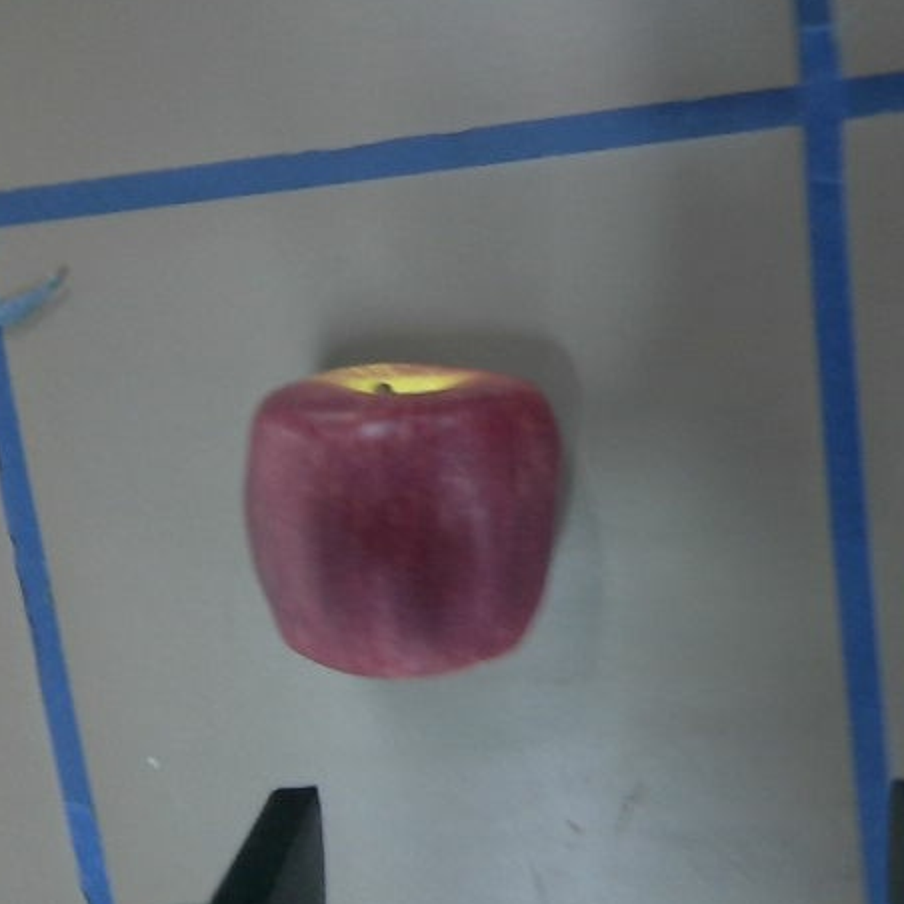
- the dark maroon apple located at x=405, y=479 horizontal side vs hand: left
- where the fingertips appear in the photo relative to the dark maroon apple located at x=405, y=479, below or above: below
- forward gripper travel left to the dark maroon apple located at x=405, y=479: 7.5 centimeters
